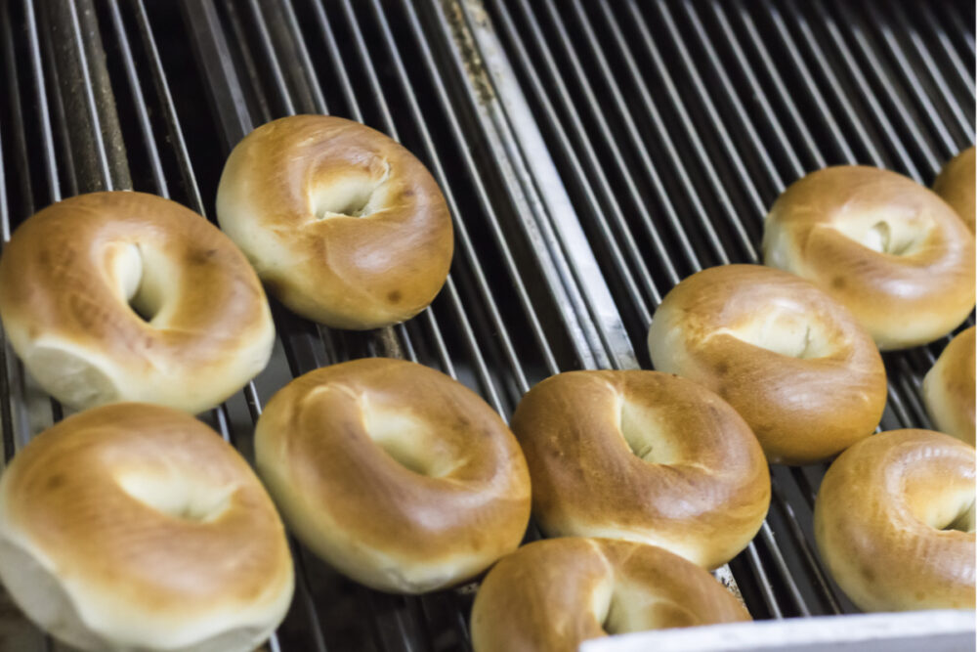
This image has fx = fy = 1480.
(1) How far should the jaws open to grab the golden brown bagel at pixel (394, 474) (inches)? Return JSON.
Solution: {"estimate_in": 4.1}
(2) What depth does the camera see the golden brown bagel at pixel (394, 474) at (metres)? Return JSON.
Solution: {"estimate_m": 0.537}
